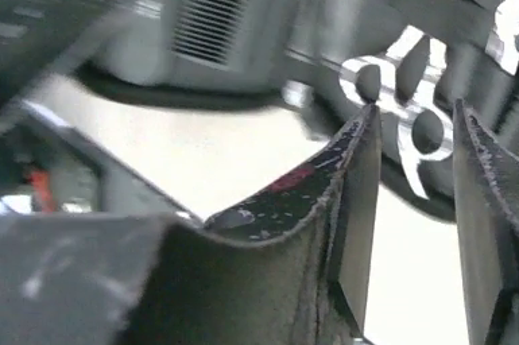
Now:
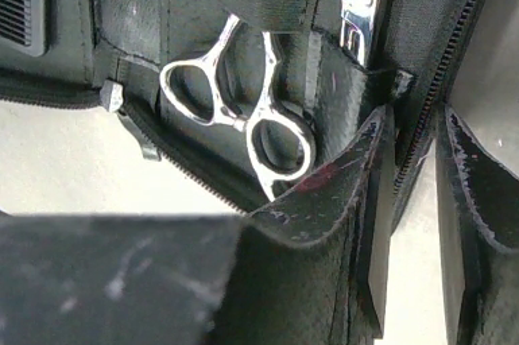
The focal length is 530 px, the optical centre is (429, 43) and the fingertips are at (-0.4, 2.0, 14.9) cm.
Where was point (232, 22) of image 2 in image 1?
[409, 34]
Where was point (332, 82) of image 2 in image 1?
[478, 85]
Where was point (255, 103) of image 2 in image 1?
[409, 99]
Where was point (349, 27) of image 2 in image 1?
[500, 43]
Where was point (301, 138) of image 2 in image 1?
[445, 126]
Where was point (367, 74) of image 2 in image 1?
[512, 79]
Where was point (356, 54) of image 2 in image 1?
[503, 64]
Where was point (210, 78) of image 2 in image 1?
[385, 75]
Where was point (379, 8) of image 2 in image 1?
out of view
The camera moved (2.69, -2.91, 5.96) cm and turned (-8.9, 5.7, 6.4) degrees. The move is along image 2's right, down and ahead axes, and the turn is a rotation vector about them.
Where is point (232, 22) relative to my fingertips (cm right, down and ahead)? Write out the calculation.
Same point in image 1: (409, 34)
Lens distortion: small
Corrected for the turn = (409, 34) rotated by (8.9, -5.7, -6.4) degrees = (350, -44)
Parallax in x = 350 - 232 = 118 px
Pixels from centre = 350 - 429 = -79 px
Depth = (focal length · move right - pixels from centre · move ahead) / parallax = (530 · 2.69 - (-79) · 5.96) / 118 = (1425.7 - (-470.84)) / 118 = 1896.54 / 118 = 16.1 cm
Right of the camera = (x - centre x) · depth / focal length = (232 - 429) · 16.1 / 530 = -6.0 cm
Down from the camera = (y - centre y) · depth / focal length = (22 - 43) · 16.1 / 530 = -0.6 cm
Offset = (right, down, depth) - fingertips = (-6.0, -0.6, 16.1) - (-0.4, 2.0, 14.9) = (-5.6, -2.6, 1.2) cm
Would closing now pinch that exact spot? no
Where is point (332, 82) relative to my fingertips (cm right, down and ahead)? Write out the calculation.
Same point in image 1: (478, 85)
Lens distortion: small
Corrected for the turn = (478, 85) rotated by (8.9, -5.7, -6.4) degrees = (425, 0)
Parallax in x = 425 - 332 = 93 px
Pixels from centre = 425 - 429 = -4 px
Depth = (focal length · move right - pixels from centre · move ahead) / parallax = (530 · 2.69 - (-4) · 5.96) / 93 = (1425.7 - (-23.84)) / 93 = 1449.54 / 93 = 15.6 cm
Right of the camera = (x - centre x) · depth / focal length = (332 - 429) · 15.6 / 530 = -2.9 cm
Down from the camera = (y - centre y) · depth / focal length = (82 - 43) · 15.6 / 530 = 1.1 cm
Offset = (right, down, depth) - fingertips = (-2.9, 1.1, 15.6) - (-0.4, 2.0, 14.9) = (-2.5, -0.9, 0.7) cm
Would closing now pinch that exact spot? maybe
